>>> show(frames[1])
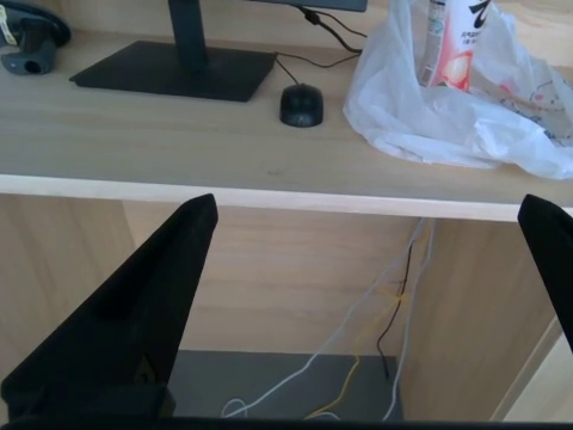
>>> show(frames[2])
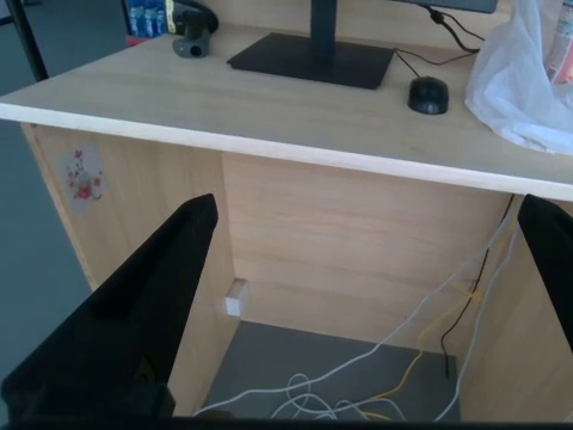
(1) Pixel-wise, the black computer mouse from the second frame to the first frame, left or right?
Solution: left
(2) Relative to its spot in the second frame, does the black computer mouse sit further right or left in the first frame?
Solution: left
